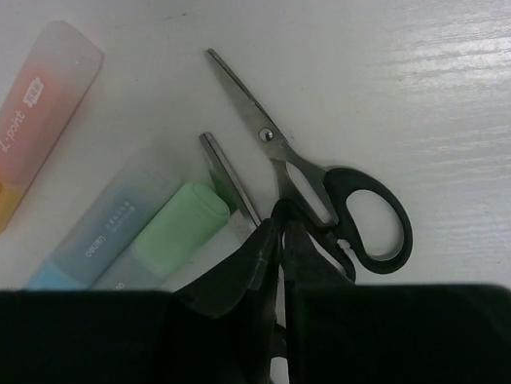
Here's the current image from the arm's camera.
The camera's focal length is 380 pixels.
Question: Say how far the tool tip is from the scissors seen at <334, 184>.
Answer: Roughly 1.1 in

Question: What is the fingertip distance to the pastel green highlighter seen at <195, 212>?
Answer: Roughly 1.4 in

